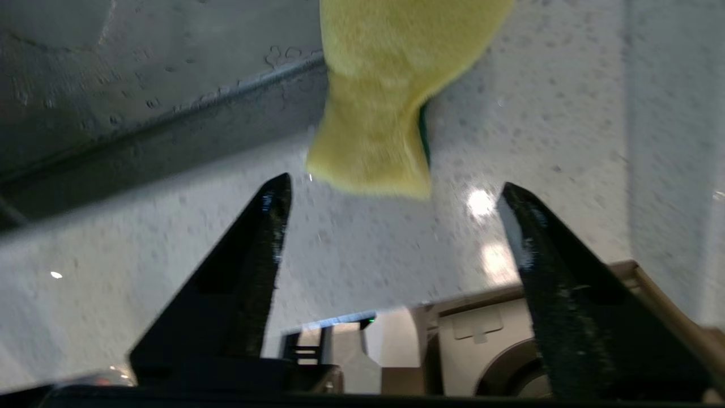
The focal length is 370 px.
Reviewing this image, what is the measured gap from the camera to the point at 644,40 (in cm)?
12.5

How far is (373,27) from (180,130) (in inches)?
11.90

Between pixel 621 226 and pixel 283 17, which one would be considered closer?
pixel 621 226

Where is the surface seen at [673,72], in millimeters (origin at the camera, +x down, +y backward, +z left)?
(-44, -118, -101)

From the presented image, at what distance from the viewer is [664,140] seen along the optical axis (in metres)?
0.13

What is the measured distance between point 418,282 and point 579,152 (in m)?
0.10

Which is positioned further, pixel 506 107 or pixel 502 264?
pixel 502 264

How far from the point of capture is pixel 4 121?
14.57 inches

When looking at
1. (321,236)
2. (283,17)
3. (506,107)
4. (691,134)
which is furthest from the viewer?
(283,17)

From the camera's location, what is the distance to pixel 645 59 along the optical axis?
0.13 metres

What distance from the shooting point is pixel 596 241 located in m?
0.17

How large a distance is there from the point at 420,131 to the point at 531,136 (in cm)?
4.6

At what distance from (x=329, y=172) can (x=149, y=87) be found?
29.1cm

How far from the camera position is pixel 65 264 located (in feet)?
0.65

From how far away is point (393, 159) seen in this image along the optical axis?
139 mm

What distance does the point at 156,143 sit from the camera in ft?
1.19

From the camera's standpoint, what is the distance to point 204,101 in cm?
34.3

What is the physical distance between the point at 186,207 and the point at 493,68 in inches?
5.97

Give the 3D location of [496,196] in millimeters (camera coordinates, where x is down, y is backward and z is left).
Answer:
(-4, -164, -59)

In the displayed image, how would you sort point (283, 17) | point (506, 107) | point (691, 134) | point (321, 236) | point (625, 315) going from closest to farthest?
point (625, 315), point (691, 134), point (506, 107), point (321, 236), point (283, 17)

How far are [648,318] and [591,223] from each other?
0.11 m

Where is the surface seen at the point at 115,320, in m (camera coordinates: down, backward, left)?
(0.068, -0.215, 0.148)

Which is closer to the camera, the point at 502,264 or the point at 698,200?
the point at 698,200
